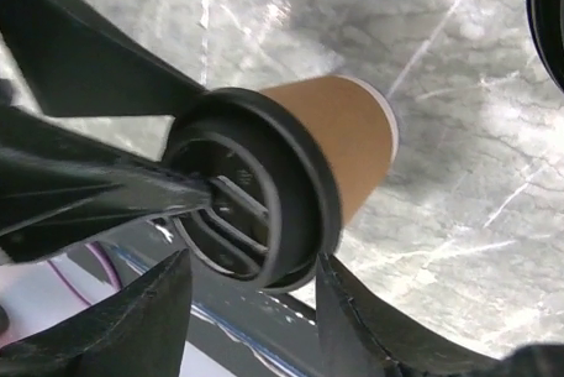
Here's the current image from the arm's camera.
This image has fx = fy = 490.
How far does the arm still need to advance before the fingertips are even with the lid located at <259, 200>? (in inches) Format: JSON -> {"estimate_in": 1.5}
